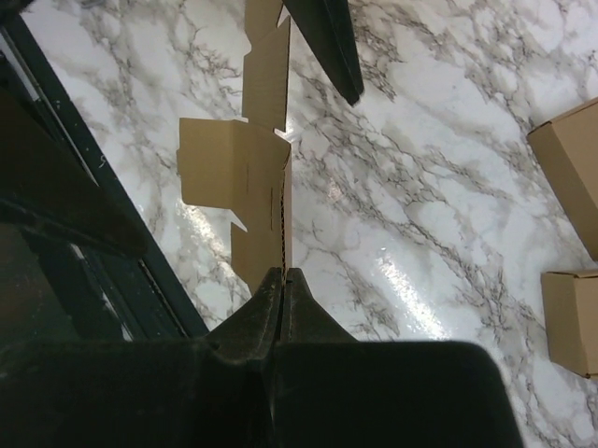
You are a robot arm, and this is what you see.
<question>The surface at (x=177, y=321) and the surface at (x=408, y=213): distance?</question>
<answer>34.2 centimetres</answer>
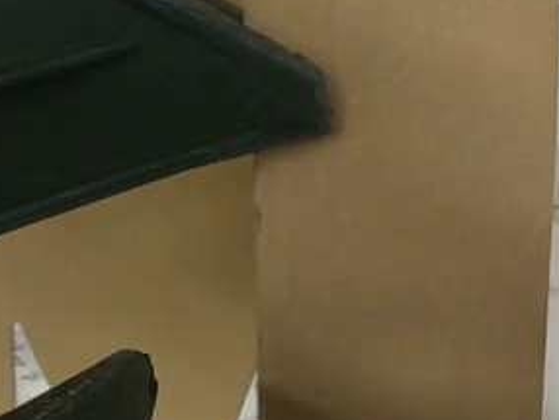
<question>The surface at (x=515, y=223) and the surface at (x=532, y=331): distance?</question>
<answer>2.1 centimetres</answer>
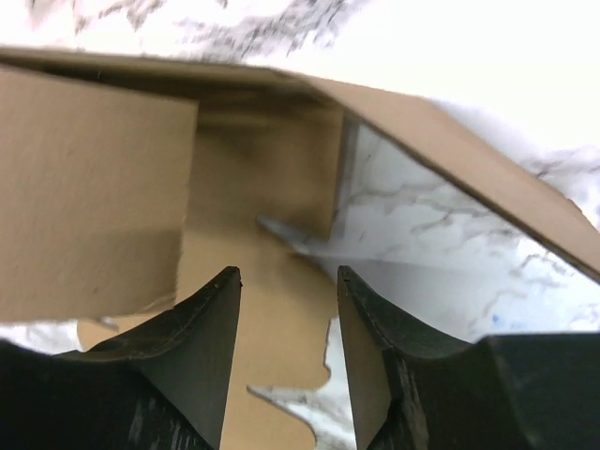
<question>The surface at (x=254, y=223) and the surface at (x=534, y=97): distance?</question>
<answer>12.0 centimetres</answer>
